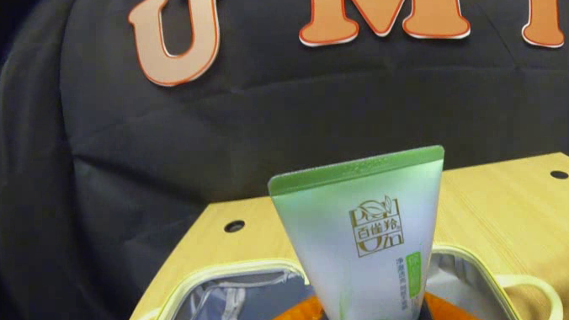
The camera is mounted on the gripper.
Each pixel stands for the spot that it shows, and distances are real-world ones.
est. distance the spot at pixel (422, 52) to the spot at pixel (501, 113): 29.0 centimetres.
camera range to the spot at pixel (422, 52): 49.8 centimetres.
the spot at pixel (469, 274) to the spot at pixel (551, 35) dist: 72.2 centimetres.
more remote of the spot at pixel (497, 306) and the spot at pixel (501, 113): The spot at pixel (501, 113).
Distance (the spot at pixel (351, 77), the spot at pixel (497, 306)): 55.6 centimetres.
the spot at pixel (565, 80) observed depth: 41.2 centimetres.
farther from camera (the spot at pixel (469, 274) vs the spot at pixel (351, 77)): The spot at pixel (351, 77).
